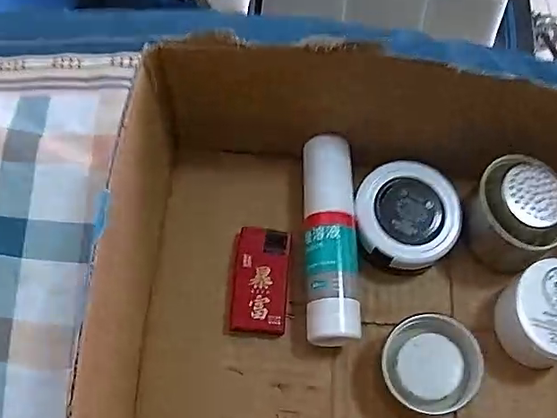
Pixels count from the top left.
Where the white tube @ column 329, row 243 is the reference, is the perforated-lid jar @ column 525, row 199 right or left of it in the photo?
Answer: right
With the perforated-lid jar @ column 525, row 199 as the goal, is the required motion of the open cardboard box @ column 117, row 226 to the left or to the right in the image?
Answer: right
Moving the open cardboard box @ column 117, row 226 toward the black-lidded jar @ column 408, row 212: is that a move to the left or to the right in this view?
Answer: right
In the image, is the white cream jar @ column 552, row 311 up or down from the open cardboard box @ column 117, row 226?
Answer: down
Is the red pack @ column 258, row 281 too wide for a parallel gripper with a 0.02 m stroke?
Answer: yep
